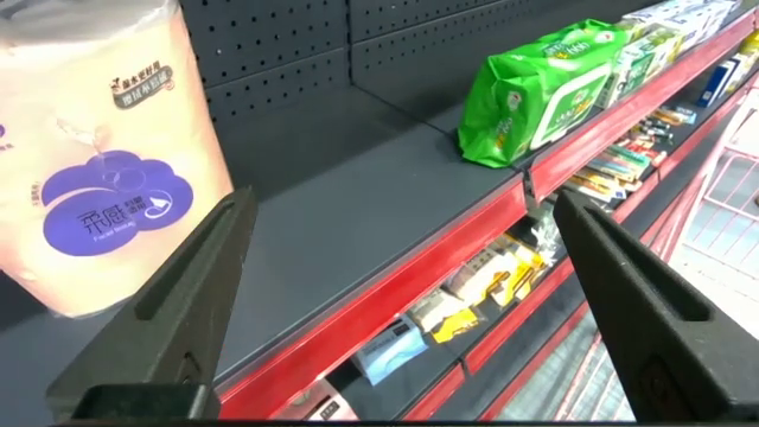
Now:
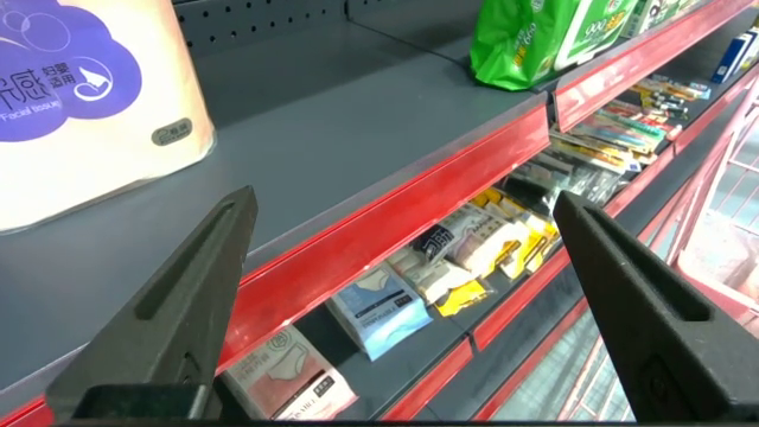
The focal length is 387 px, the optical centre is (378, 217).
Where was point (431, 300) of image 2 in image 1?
[426, 328]
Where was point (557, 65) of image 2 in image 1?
[533, 146]
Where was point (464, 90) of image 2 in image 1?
[453, 167]
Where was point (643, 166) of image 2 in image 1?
[628, 193]
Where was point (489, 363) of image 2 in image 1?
[484, 379]
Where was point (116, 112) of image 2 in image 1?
[173, 221]
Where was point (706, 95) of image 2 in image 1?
[691, 119]
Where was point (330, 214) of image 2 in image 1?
[341, 298]
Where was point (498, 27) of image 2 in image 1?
[481, 117]
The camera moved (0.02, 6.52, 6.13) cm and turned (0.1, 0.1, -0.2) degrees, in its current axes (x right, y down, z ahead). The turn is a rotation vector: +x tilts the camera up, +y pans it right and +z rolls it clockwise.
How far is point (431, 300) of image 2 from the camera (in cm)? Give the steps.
Match in image 1: (426, 328)
Lens distortion: small
With the camera's turn undone = (426, 328) rotated by (-0.1, -0.1, 0.2) degrees = (425, 329)
Disparity in y = 329 - 300 = 29 px
Pixels from centre = 329 - 217 = 112 px
Depth = (focal length * move down - pixels from centre * move ahead) / disparity = (387 * 6.52 - 112 * 6.13) / 29 = (2523.24 - 686.56) / 29 = 1836.68 / 29 = 63.3 cm
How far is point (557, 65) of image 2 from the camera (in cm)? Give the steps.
Match in image 1: (533, 146)
Lens distortion: small
With the camera's turn undone = (533, 146) rotated by (-0.1, -0.1, 0.2) degrees = (532, 147)
Disparity in y = 147 - 65 = 82 px
Pixels from centre = 147 - 217 = -70 px
Depth = (focal length * move down - pixels from centre * move ahead) / disparity = (387 * 6.52 - (-70) * 6.13) / 82 = (2523.24 - (-429.1)) / 82 = 2952.34 / 82 = 36.0 cm
